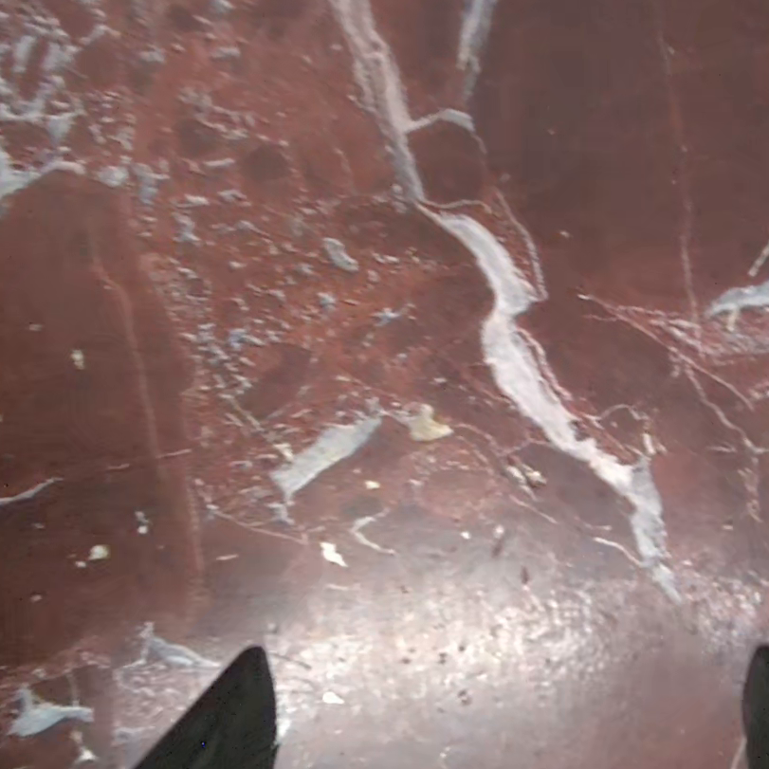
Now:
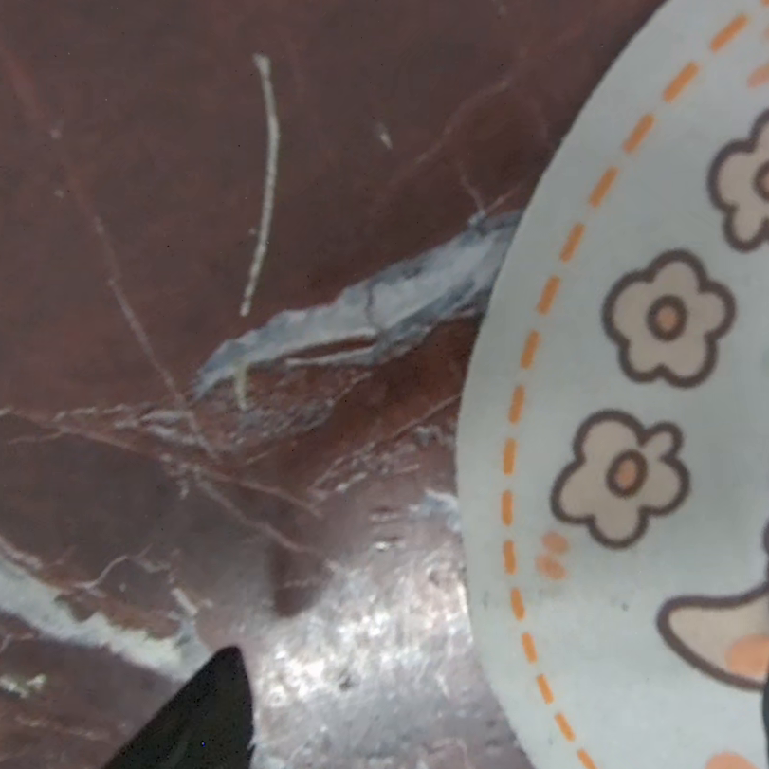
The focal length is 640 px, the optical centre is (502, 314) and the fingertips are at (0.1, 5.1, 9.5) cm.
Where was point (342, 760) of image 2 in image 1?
[708, 577]
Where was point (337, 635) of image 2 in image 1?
[734, 490]
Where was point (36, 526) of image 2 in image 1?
[577, 372]
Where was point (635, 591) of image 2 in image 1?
out of view
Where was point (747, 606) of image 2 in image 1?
out of view
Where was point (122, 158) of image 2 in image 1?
[716, 172]
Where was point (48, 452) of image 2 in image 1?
[604, 328]
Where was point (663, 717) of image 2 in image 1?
out of view
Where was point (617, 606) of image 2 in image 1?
out of view
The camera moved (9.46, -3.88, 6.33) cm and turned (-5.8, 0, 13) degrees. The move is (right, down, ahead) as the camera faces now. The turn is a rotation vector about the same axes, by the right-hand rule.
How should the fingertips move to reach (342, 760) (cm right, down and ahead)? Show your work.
Same point in image 1: (708, 577)
Lens distortion: small
Corrected for the turn = (708, 577) rotated by (5.8, 0, -13) degrees = (747, 454)
Disparity in x = 747 - 342 = 405 px
Pixels from centre = 747 - 502 = 245 px
Depth = (focal length × move right - pixels from centre × move ahead) / disparity = (640 × 9.46 - 245 × 6.33) / 405 = (6054.4 - 1550.85) / 405 = 4503.55 / 405 = 11.1 cm
Right of the camera ≈ -2.8 cm
Down from the camera ≈ 7.2 cm
Offset = (right, down, depth) - fingertips = (-2.8, 7.2, 11.1) - (0.1, 5.1, 9.5) = (-2.9, 2.1, 1.6) cm
Would the fingertips close on that exact spot? no
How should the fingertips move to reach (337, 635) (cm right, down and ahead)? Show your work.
Same point in image 1: (734, 490)
Lens distortion: small
Corrected for the turn = (734, 490) rotated by (5.8, 0, -13) degrees = (756, 367)
Disparity in x = 756 - 337 = 419 px
Pixels from centre = 756 - 502 = 254 px
Depth = (focal length × move right - pixels from centre × move ahead) / disparity = (640 × 9.46 - 254 × 6.33) / 419 = (6054.4 - 1607.82) / 419 = 4446.58 / 419 = 10.6 cm
Right of the camera ≈ -2.7 cm
Down from the camera ≈ 5.0 cm
Offset = (right, down, depth) - fingertips = (-2.7, 5.0, 10.6) - (0.1, 5.1, 9.5) = (-2.8, -0.1, 1.1) cm
Would the fingertips close on that exact spot? maybe
